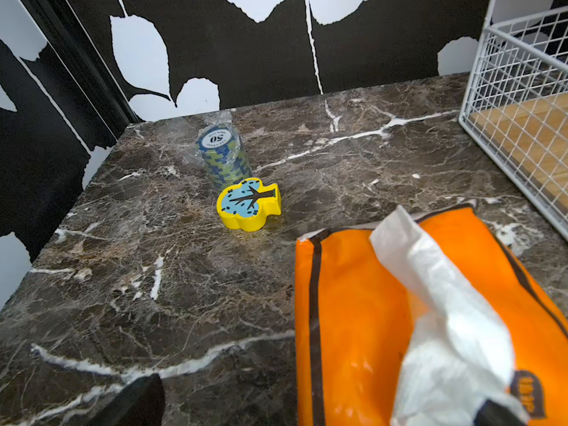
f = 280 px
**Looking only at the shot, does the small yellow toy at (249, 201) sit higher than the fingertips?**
yes

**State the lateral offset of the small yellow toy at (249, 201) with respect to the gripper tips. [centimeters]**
left 4.8 cm

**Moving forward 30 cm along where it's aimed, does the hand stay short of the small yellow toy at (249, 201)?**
no

